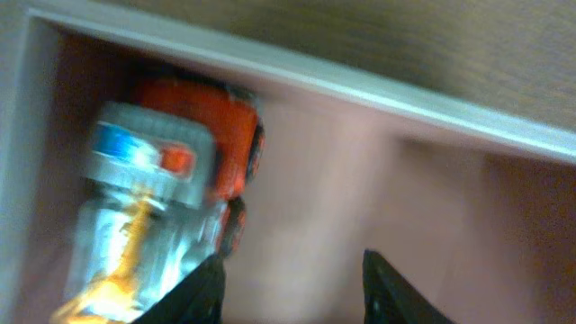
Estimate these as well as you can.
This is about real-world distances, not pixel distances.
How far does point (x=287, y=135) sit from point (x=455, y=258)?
12.1 centimeters
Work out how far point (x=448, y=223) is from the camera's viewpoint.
16.7 centimeters
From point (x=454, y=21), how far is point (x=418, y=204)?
10.4 centimeters
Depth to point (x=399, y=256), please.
17.1 centimeters
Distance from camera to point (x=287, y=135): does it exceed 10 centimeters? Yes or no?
yes
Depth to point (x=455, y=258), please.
16.9 centimeters
